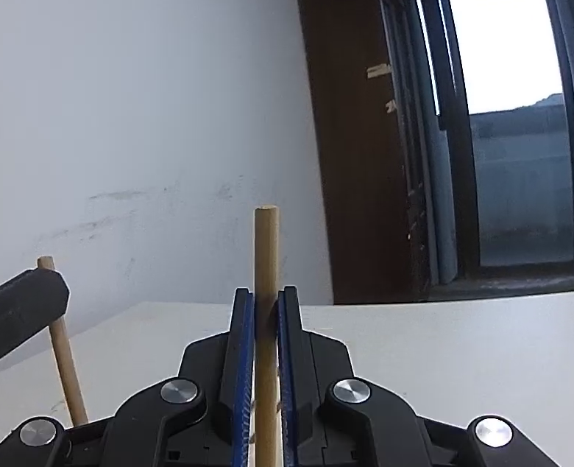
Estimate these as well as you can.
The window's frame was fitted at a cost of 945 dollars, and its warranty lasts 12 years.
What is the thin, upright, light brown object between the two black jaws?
It is a wooden stick.
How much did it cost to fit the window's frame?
Fitting the window's frame cost 945 dollars.
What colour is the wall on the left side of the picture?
Pale bluish grey
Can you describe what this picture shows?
A black gripper holds an upright wooden stick above a pale surface, with another stick on the left and a window in a dark frame behind.
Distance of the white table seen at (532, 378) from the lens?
0.49 m.
